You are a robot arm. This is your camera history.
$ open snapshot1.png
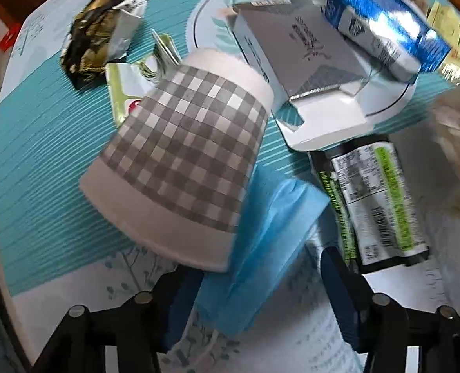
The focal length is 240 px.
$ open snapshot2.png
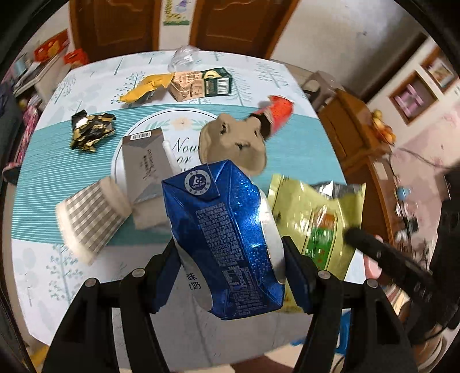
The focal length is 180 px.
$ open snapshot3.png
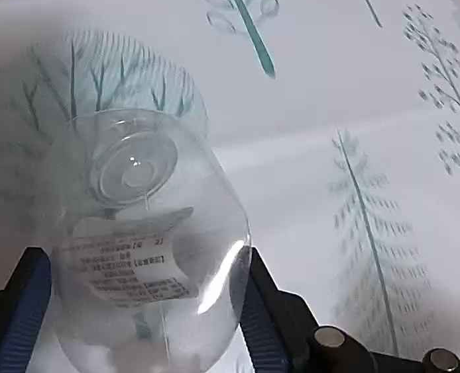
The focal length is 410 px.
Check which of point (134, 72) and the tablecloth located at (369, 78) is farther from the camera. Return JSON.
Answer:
{"estimate": "tablecloth located at (369, 78)"}
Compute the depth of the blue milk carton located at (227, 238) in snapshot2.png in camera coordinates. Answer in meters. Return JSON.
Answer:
{"estimate_m": 0.088}
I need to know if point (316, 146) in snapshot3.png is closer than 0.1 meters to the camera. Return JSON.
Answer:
{"estimate": false}
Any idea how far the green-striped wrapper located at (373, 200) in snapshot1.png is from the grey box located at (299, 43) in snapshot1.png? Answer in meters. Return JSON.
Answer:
{"estimate_m": 0.106}
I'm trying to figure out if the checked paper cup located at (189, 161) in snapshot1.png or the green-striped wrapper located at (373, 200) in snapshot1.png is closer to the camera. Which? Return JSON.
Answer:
{"estimate": "checked paper cup"}
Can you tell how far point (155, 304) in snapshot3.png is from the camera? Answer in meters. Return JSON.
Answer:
{"estimate_m": 0.097}
